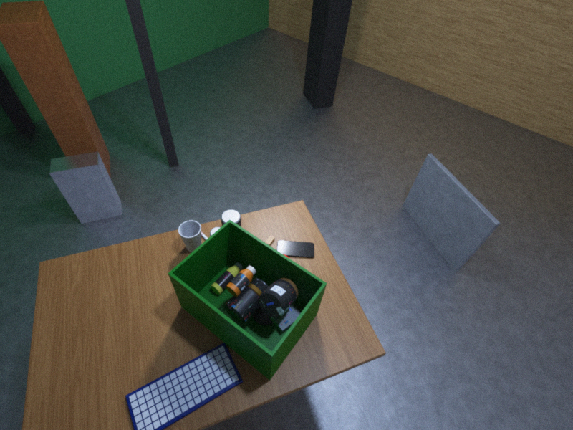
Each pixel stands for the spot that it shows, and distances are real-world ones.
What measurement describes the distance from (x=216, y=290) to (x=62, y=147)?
76.61 inches

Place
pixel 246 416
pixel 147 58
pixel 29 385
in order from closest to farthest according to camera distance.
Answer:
1. pixel 29 385
2. pixel 246 416
3. pixel 147 58

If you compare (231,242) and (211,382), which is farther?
(231,242)

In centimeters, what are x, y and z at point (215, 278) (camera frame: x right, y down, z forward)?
(-25.7, 22.8, 119.6)

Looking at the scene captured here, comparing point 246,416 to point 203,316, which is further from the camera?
point 246,416

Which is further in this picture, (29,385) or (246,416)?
(246,416)

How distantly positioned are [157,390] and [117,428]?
0.126m

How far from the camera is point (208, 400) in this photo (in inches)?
36.79

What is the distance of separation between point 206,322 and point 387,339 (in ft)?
4.347

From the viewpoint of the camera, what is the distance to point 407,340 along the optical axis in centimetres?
197.4

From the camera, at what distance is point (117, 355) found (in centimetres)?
101.0

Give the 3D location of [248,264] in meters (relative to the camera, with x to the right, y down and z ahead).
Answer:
(-0.136, 0.177, 1.201)

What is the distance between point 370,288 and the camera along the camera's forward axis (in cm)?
218.3

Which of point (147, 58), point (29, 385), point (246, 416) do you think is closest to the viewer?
point (29, 385)

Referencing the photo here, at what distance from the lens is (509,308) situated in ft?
7.063

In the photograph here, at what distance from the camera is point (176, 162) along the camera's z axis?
2791 millimetres

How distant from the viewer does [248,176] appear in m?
2.797

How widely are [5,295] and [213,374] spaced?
178.8cm

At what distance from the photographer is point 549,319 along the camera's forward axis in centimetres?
212.1

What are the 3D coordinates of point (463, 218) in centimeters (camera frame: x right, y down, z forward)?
(113.0, 2.1, 212.6)

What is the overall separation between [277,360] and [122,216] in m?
1.964

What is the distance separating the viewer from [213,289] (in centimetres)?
115.0

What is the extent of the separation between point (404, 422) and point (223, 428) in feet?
2.990
